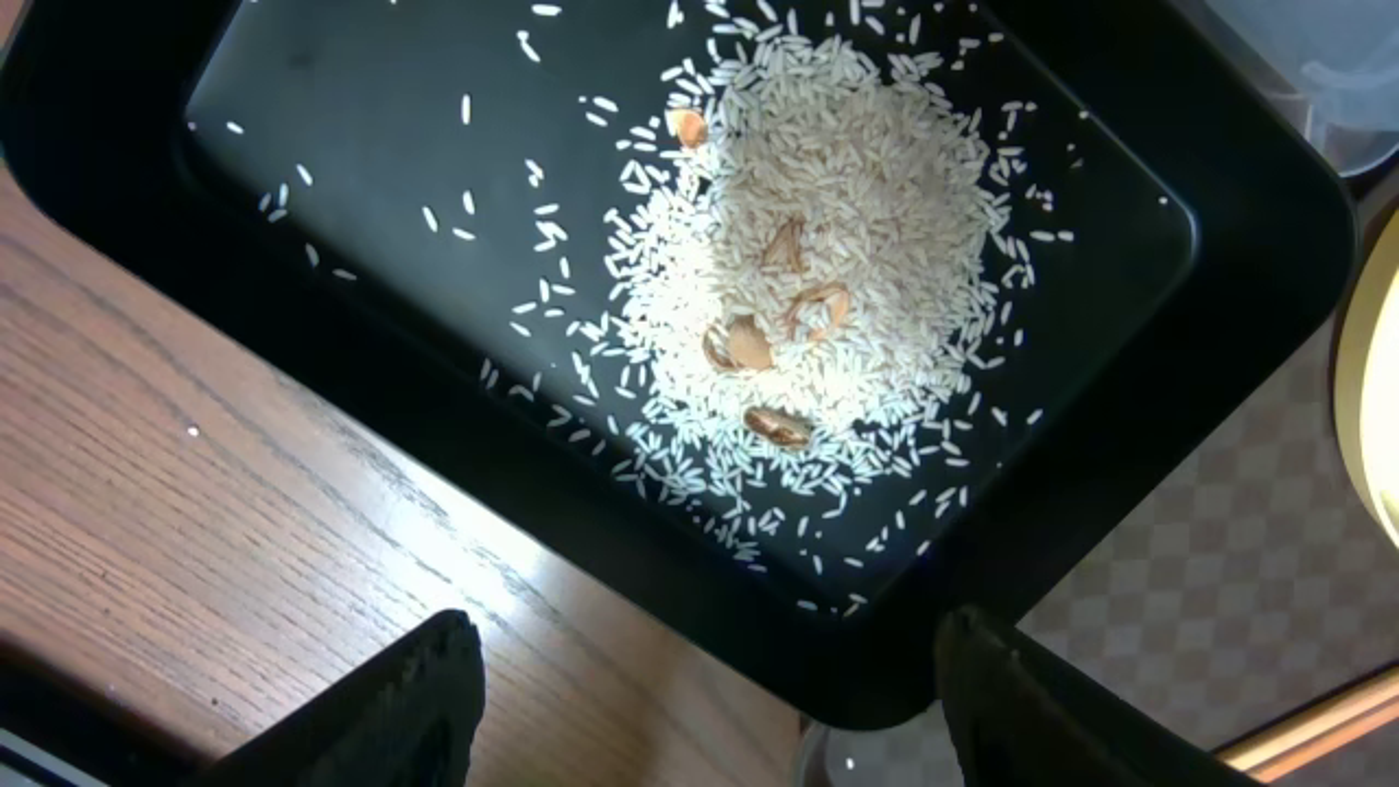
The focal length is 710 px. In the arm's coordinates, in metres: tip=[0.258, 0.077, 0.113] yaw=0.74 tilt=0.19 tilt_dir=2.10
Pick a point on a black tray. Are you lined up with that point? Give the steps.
Black tray: at (1188, 294)
Going straight down, the gripper lands at: (686, 399)
Offset right in the image ≈ 0.144 m
Offset up in the image ≈ 0.033 m
Image right, in the arm's axes = (cos(yaw), sin(yaw)) = (cos(0.74), sin(0.74)) = (0.738, 0.674)
Image up, in the arm's axes = (-sin(yaw), cos(yaw)) = (-0.674, 0.738)
Move = offset right * image right + offset up * image up = 0.144 * (0.738, 0.674) + 0.033 * (-0.674, 0.738) = (0.084, 0.121) m
New position = tip + move = (0.258, 0.077) + (0.084, 0.121) = (0.342, 0.198) m
Length of the move = sqrt(0.084^2 + 0.121^2) = 0.147 m
Lined up (within 0.02 m)? 0.147 >= 0.02, so no
